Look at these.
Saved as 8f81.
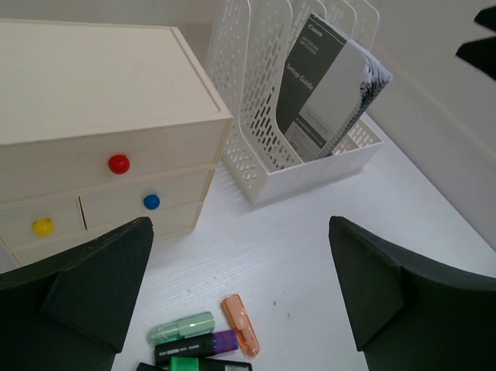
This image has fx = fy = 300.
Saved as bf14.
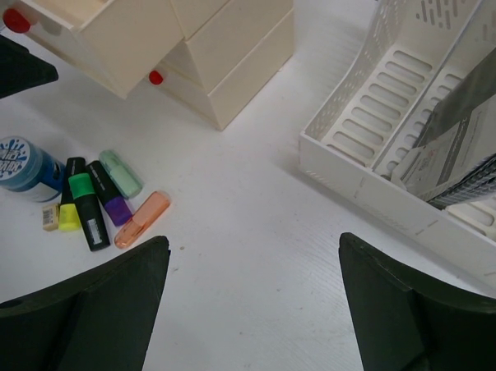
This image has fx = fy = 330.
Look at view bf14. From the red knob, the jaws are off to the right as seen in the photo.
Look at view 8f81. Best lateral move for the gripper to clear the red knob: right.
